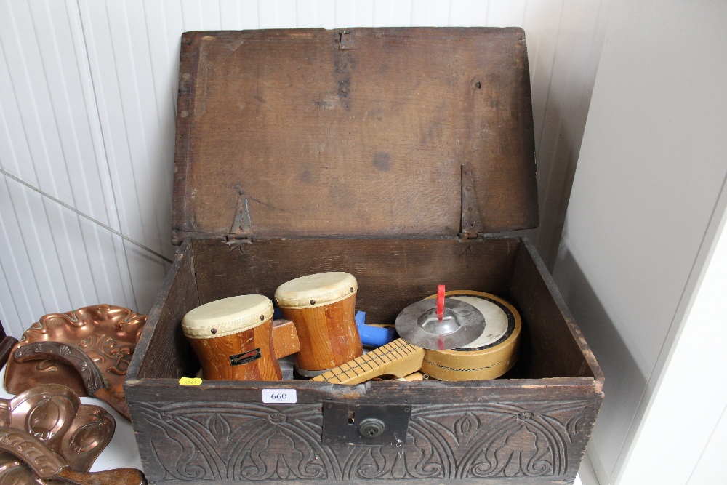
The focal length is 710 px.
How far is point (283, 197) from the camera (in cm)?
135.5
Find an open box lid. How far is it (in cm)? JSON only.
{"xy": [352, 132], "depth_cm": 135.3}
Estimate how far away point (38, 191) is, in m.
1.474
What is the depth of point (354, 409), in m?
0.981
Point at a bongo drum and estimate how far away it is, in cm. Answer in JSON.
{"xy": [322, 319], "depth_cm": 120.7}
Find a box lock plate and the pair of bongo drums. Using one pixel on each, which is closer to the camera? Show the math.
Box lock plate: at (365, 424), depth ≈ 98.6 cm
Pair of bongo drums: at (270, 340), depth ≈ 117.6 cm
Compare the depths: 98.6 < 117.6
Closer to the camera: box lock plate
